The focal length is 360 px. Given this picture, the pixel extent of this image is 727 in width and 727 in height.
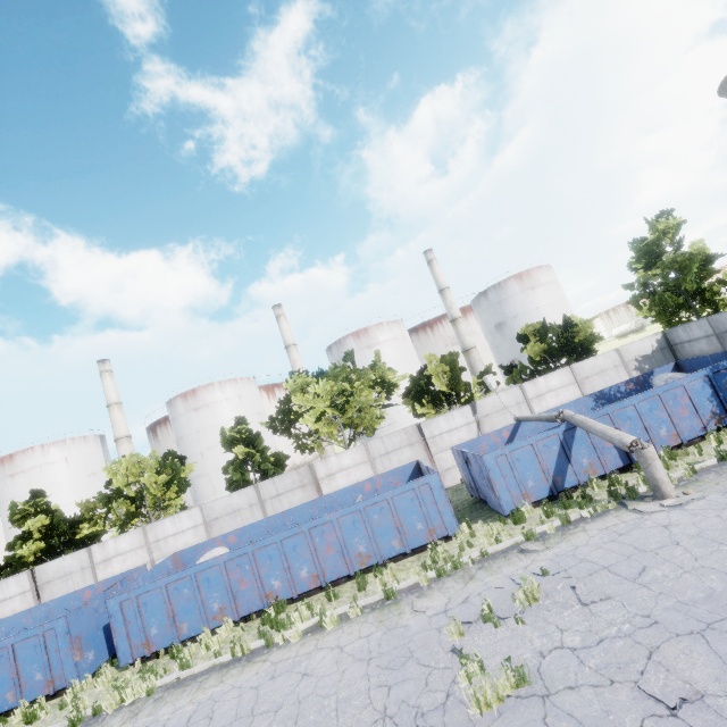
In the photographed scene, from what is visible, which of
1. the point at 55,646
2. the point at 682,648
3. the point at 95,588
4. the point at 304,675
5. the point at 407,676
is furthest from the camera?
the point at 95,588

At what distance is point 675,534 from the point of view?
816 cm

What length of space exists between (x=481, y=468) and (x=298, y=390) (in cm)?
1201

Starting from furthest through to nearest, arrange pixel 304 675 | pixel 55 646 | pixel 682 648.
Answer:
pixel 55 646 → pixel 304 675 → pixel 682 648

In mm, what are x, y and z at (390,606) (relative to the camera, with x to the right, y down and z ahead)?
(707, 6427, 9633)

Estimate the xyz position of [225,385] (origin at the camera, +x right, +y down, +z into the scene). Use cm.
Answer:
(-1935, 311, 5097)

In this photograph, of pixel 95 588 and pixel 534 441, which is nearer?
pixel 534 441

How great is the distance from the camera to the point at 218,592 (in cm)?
1195

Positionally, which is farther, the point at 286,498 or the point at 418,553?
the point at 286,498

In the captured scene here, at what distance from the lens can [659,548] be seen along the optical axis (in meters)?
7.89

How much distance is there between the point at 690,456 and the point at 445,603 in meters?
9.77

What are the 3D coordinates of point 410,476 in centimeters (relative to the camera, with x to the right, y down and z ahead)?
(216, 519, 1669)

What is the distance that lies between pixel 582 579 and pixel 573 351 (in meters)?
19.0

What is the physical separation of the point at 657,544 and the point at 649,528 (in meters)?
0.82

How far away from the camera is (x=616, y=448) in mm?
12656

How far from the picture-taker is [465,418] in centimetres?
1964

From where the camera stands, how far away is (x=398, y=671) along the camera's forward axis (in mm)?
7090

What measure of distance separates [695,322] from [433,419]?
1434cm

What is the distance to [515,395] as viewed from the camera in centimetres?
2005

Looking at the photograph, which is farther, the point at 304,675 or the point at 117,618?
the point at 117,618

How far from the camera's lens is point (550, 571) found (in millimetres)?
8430

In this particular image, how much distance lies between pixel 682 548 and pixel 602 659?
358 centimetres

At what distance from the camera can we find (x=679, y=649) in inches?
212
